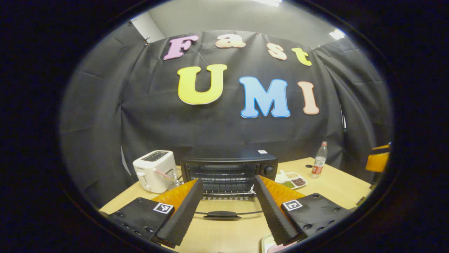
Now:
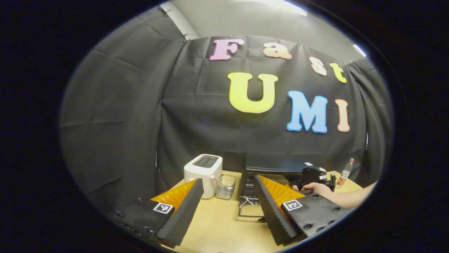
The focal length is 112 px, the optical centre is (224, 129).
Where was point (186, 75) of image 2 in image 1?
[141, 77]
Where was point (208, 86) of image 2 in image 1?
[159, 84]
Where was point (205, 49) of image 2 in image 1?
[161, 50]
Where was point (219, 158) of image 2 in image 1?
[169, 152]
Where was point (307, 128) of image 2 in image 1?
[265, 114]
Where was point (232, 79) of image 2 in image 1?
[181, 74]
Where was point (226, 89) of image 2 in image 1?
[176, 85]
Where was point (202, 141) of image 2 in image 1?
[158, 138]
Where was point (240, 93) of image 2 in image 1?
[188, 86]
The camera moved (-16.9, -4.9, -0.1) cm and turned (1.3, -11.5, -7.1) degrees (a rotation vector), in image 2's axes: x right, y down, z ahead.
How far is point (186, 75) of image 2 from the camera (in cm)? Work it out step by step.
In image 1: (141, 77)
Lens distortion: too large to triangulate
Depth by eye ≈ 77.4 cm
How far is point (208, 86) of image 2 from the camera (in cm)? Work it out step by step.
In image 1: (159, 84)
Lens distortion: too large to triangulate
Depth by eye ≈ 75.8 cm
